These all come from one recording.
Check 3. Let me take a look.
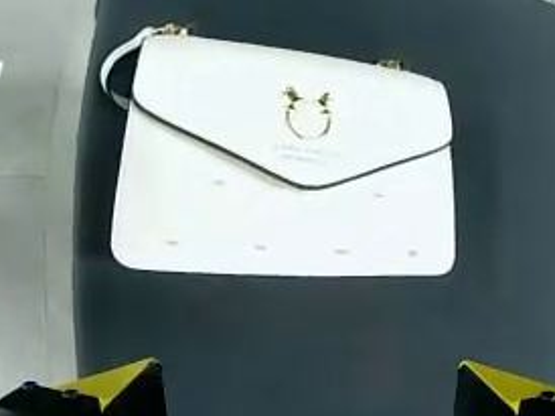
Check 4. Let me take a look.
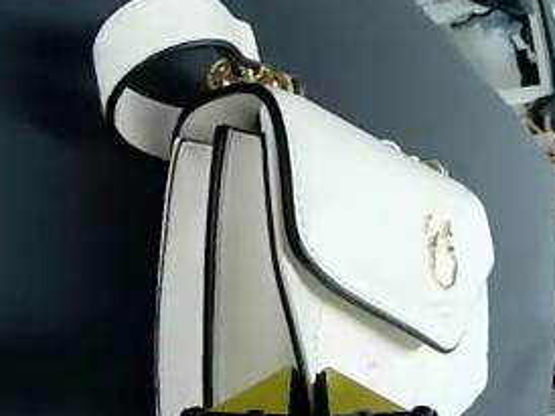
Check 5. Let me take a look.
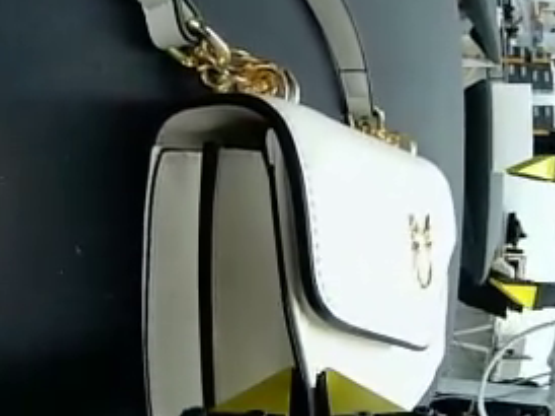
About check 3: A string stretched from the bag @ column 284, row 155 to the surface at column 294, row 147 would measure 7 millimeters.
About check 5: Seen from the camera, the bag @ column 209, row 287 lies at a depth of 119 millimeters.
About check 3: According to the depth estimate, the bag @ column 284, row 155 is 223 millimeters from the camera.
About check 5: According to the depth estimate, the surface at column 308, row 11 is 207 millimeters from the camera.
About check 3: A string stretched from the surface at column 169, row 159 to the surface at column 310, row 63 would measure 97 millimeters.
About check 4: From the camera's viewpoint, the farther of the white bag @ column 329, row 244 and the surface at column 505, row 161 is the surface at column 505, row 161.
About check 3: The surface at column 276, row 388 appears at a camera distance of 280 millimeters.
